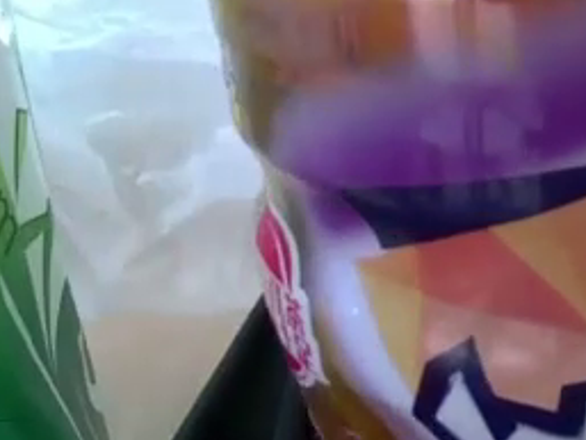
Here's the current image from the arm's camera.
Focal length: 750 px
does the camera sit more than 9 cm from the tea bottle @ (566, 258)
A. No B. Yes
A.
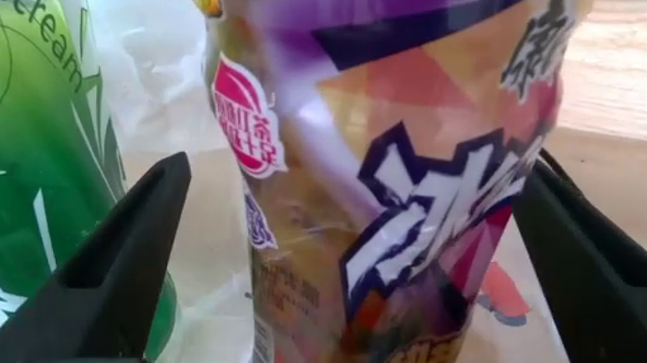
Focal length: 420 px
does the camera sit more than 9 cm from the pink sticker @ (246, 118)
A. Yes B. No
B.
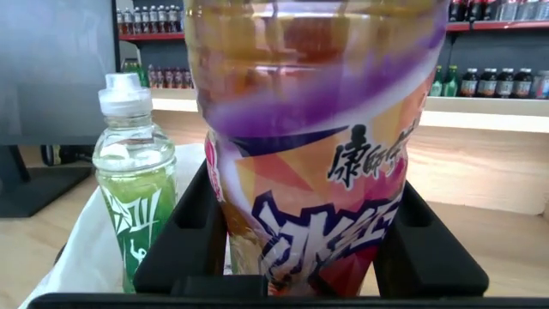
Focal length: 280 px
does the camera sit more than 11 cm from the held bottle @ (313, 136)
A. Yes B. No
B.
